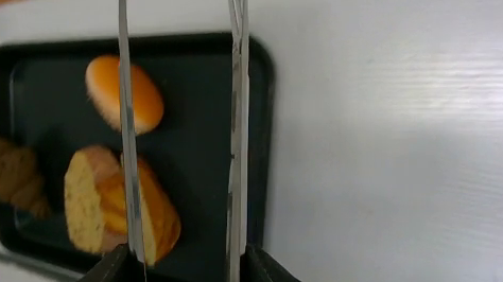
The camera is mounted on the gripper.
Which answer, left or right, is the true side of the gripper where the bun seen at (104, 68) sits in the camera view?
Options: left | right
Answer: left
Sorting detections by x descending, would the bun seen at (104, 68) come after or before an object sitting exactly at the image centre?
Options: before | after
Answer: after
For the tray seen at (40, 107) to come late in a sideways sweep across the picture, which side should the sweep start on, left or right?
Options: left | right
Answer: right
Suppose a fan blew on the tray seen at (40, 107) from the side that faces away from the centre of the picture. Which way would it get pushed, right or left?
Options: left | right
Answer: right
